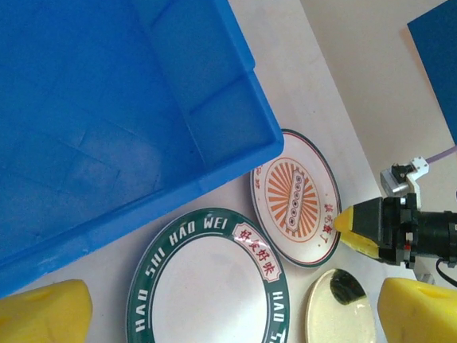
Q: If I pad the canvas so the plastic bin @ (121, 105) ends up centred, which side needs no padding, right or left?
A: right
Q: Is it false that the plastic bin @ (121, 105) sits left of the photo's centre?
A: no
